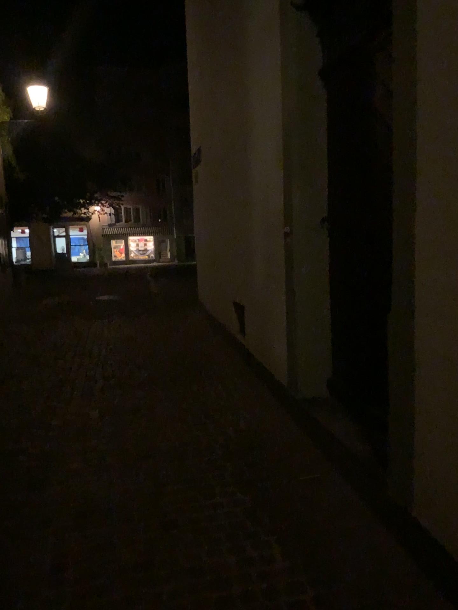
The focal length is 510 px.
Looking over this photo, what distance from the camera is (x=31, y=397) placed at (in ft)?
14.7

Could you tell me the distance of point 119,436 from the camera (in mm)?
3605

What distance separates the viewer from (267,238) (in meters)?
4.31

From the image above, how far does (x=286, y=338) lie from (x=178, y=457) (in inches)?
48.3

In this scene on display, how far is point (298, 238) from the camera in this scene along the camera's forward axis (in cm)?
367

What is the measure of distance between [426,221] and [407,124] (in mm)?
419

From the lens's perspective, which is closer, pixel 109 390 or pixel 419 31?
pixel 419 31

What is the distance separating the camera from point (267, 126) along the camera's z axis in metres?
4.02

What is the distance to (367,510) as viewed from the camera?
2551mm

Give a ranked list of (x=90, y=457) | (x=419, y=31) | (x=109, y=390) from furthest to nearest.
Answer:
(x=109, y=390), (x=90, y=457), (x=419, y=31)

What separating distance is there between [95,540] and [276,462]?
3.83 ft

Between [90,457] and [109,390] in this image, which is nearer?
[90,457]

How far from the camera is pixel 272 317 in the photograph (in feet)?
14.0

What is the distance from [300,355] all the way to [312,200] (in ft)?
3.70

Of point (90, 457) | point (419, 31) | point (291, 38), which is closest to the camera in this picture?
point (419, 31)

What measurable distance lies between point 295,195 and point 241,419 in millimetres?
1703

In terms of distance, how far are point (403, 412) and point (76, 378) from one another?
357cm

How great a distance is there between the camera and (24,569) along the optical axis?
2285mm

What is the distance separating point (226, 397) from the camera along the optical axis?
4289 millimetres

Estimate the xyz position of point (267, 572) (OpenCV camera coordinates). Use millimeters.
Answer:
(168, 1170, 2176)

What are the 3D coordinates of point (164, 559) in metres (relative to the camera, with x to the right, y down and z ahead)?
(-0.28, 1.17, 2.28)

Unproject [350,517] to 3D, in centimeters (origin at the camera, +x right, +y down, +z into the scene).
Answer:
(60, 108, 251)
